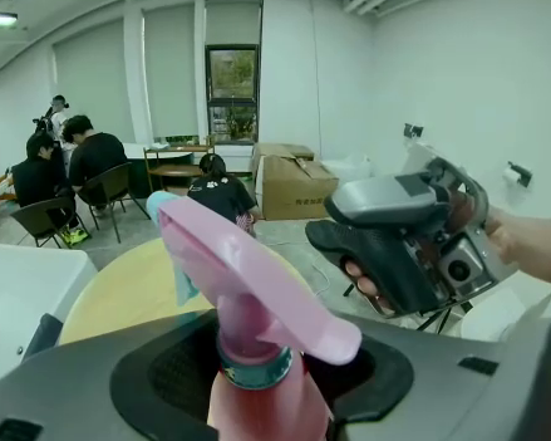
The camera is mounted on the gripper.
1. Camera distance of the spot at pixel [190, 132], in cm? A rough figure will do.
243
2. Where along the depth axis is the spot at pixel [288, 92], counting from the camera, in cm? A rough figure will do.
220
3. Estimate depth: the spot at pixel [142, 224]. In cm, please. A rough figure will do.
161
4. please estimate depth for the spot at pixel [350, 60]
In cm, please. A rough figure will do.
196
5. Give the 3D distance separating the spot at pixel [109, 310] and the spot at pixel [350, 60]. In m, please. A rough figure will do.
3.11
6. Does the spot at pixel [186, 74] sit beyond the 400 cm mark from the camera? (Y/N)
N
